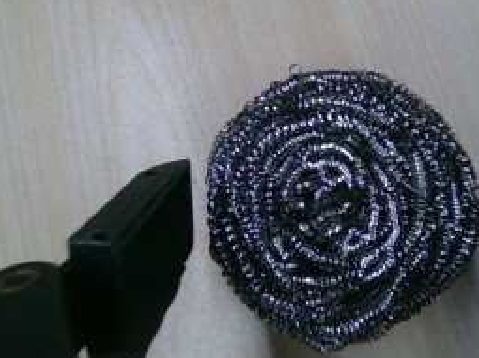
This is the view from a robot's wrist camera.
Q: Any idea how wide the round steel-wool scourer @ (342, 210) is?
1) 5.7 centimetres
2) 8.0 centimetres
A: 1)
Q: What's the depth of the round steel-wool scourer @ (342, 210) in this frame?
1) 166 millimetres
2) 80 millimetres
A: 2)
